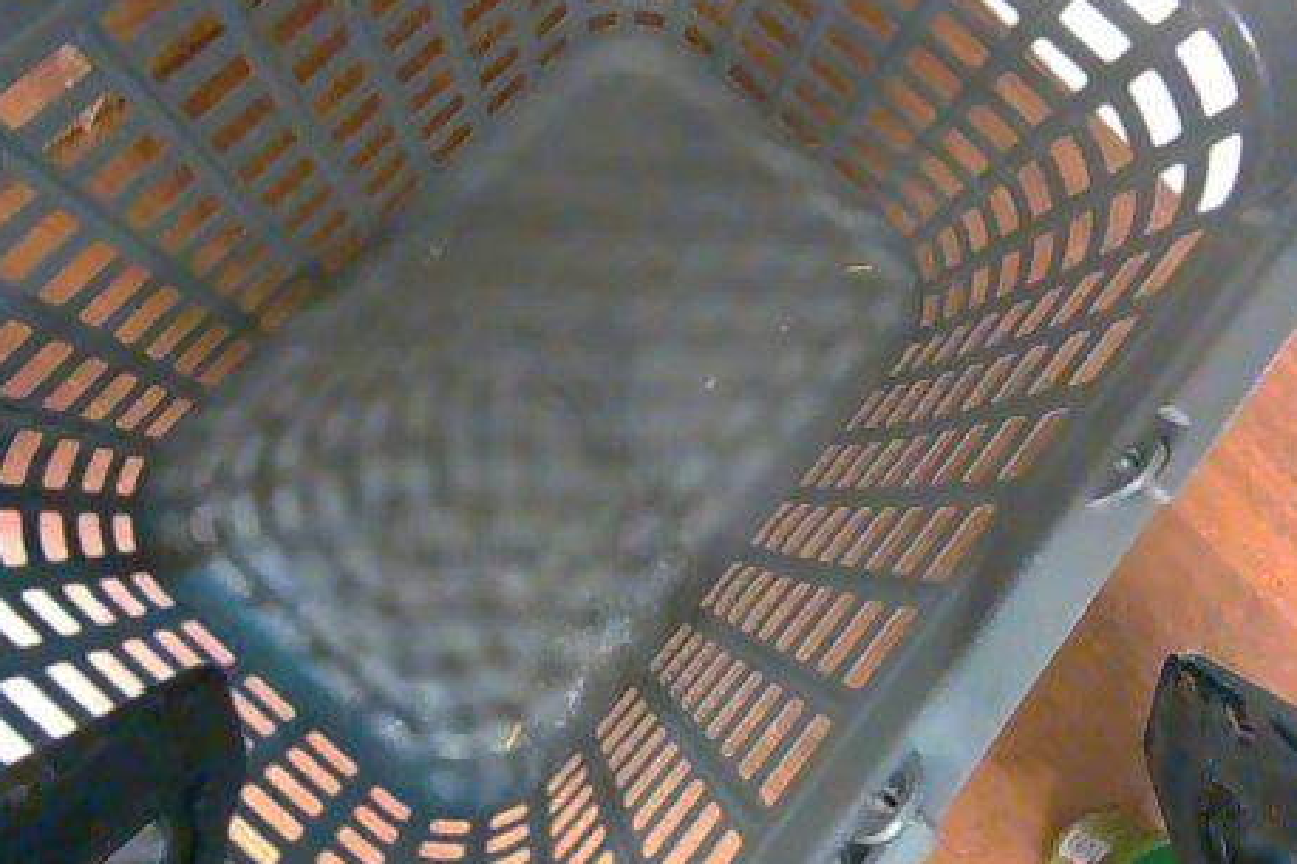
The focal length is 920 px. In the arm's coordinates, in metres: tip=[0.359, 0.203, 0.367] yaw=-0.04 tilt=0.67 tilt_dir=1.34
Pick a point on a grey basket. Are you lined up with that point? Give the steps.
Grey basket: pixel (1267, 46)
Spot straight below the gripper: (589, 603)
Offset right in the picture ~ 0.180 m
Offset up in the picture ~ 0.161 m
Picture right, in the arm's axes = (cos(yaw), sin(yaw)) = (cos(-0.04), sin(-0.04)) = (0.999, -0.040)
Picture up, in the arm's axes = (-sin(yaw), cos(yaw)) = (0.040, 0.999)
Move = offset right * picture right + offset up * picture up = 0.180 * (0.999, -0.040) + 0.161 * (0.040, 0.999) = (0.186, 0.154) m
New position = tip + move = (0.359, 0.203) + (0.186, 0.154) = (0.545, 0.357) m
Distance to move = sqrt(0.186**2 + 0.154**2) = 0.241 m
Lined up (within 0.02 m)? 0.241 >= 0.02, so no
